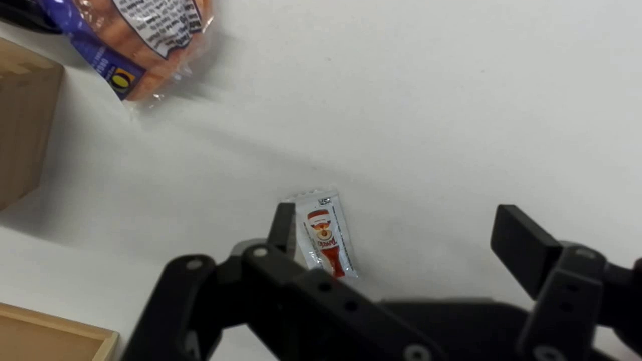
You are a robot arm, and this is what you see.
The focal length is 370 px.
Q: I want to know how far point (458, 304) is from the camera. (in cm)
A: It's about 9.6 cm away.
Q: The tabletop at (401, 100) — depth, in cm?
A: The tabletop at (401, 100) sits about 23.6 cm away.
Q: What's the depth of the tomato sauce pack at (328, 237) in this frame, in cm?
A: Its depth is about 27.4 cm.
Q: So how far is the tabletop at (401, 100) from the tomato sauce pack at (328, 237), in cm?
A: 11.2 cm
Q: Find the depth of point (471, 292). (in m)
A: Roughly 0.308 m from the viewpoint.
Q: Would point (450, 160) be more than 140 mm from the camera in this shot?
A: yes
